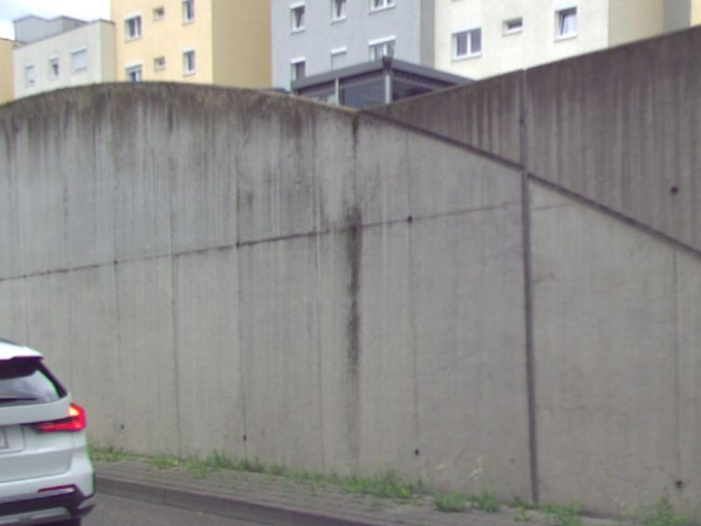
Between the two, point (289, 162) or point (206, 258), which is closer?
point (289, 162)

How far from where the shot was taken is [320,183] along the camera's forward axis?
30.4ft

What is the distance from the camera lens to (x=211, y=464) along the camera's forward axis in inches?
361

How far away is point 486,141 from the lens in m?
7.70

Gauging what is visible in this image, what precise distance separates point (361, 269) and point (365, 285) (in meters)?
0.18

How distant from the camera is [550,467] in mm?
7104

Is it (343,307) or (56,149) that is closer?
(343,307)

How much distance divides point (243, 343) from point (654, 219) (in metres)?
4.95

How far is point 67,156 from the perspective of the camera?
42.8 ft

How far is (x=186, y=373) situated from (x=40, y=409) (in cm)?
485

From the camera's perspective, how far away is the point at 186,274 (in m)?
11.0

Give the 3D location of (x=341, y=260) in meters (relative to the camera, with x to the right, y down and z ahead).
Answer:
(-0.06, -0.02, 8.98)

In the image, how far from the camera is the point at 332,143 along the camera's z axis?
9.14 m

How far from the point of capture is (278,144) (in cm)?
974

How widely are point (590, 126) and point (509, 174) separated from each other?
78 centimetres

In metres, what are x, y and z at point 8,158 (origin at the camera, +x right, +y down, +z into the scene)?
(-4.74, -1.38, 14.48)

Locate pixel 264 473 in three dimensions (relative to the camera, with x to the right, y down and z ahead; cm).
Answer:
(-74, 179, 852)

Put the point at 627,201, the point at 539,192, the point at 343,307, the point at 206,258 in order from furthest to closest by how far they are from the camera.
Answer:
the point at 206,258
the point at 343,307
the point at 539,192
the point at 627,201

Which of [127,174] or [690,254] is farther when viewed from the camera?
[127,174]

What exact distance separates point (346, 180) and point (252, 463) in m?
2.68

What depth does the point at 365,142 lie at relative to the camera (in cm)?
888

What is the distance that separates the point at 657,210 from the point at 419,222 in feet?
7.56

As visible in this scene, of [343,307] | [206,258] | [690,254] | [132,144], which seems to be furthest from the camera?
[132,144]
